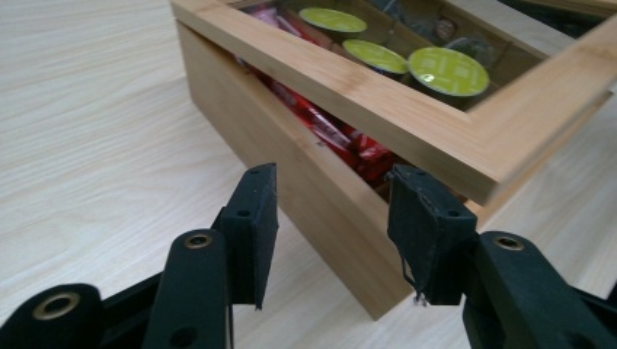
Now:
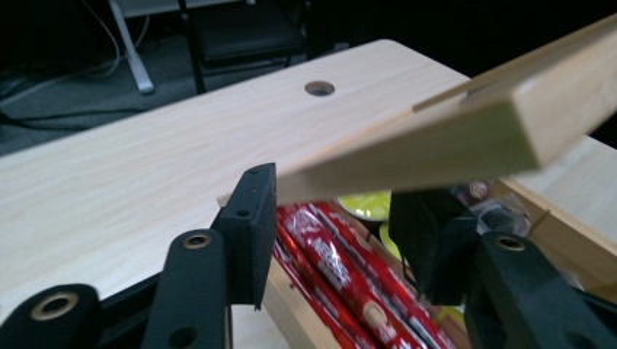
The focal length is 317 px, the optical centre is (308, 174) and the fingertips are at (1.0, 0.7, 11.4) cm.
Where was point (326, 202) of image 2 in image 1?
[287, 15]
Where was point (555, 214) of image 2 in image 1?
[516, 44]
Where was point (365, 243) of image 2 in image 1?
[328, 50]
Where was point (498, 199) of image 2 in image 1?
[465, 36]
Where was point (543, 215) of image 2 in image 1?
[505, 48]
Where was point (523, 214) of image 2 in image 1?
[487, 47]
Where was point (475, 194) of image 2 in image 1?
[441, 33]
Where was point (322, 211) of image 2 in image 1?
[283, 19]
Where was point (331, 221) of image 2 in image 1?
[291, 26]
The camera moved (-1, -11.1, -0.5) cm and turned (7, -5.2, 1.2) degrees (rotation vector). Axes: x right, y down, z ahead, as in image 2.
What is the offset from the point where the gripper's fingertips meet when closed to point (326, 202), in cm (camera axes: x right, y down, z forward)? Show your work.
In image 1: (287, 15)
Lens distortion: small
With the camera's turn undone = (287, 15) rotated by (-7, 5.2, -1.2) degrees = (313, 61)
Shift in y = 61 - 202 = -141 px
Pixels from centre = 61 - 174 = -113 px
Depth = (focal length * move down - pixels from centre * move ahead) / shift = (317 * (-11.1) - (-113) * (-0.5)) / (-141) = (-3518.7 - 56.5) / (-141) = -3575.2 / (-141) = 25.4 cm
Right of the camera = (x - centre x) * depth / focal length = (326 - 308) * 25.4 / 317 = 1.4 cm
Down from the camera = (y - centre y) * depth / focal length = (202 - 174) * 25.4 / 317 = 2.2 cm
Offset = (right, down, depth) - fingertips = (1.4, 2.2, 25.4) - (1.0, 0.7, 11.4) = (0.4, 1.5, 14.0) cm
Between the fingers? no
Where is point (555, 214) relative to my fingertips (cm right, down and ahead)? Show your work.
In image 1: (516, 44)
Lens distortion: small
With the camera's turn undone = (516, 44) rotated by (-7, 5.2, -1.2) degrees = (547, 76)
Shift in y = 76 - 214 = -138 px
Pixels from centre = 76 - 174 = -98 px
Depth = (focal length * move down - pixels from centre * move ahead) / shift = (317 * (-11.1) - (-98) * (-0.5)) / (-138) = (-3518.7 - 49) / (-138) = -3567.7 / (-138) = 25.9 cm
Right of the camera: about 20.4 cm
Down from the camera: about 3.3 cm
Offset = (right, down, depth) - fingertips = (20.4, 3.3, 25.9) - (1.0, 0.7, 11.4) = (19.4, 2.6, 14.5) cm
Between the fingers? no
